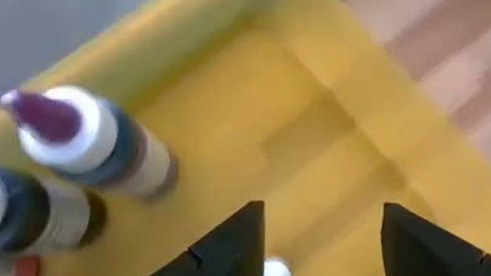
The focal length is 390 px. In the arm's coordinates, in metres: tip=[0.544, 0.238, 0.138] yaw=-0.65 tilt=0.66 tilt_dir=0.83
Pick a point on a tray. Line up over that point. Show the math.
Tray: at (473, 189)
Where the gripper would land: (298, 251)
Gap right in the picture ≈ 0.104 m
Gap up in the picture ≈ 0.035 m
Picture right, in the arm's axes = (cos(yaw), sin(yaw)) = (cos(-0.65), sin(-0.65)) = (0.796, -0.605)
Picture up, in the arm's axes = (-sin(yaw), cos(yaw)) = (0.605, 0.796)
Move = gap right · picture right + gap up · picture up = 0.104 · (0.796, -0.605) + 0.035 · (0.605, 0.796) = (0.104, -0.035) m
Target = tip + move = (0.544, 0.238) + (0.104, -0.035) = (0.648, 0.203) m
Length of the move = √(0.104² + (-0.035)²) = 0.110 m
Lined up before moving (within 0.02 m)? 0.110 ≥ 0.02, so no
